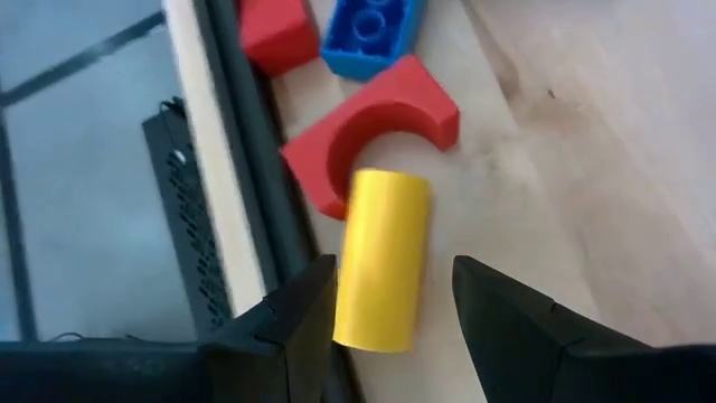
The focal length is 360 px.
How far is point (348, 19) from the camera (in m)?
0.148
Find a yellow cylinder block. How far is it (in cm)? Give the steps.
Pixel: (383, 258)
Edge pixels: (370, 350), (396, 172)
Span in pixels = √((396 - 370)² + (350 - 172)²) = 180 px
Actual span ≈ 6.0 cm
Depth = focal length × actual span / span in pixels = 360 × 6.0 / 180 = 12.0 cm
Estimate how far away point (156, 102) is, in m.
1.248
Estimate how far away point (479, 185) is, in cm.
14.6
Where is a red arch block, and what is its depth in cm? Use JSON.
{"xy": [369, 133], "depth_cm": 15.0}
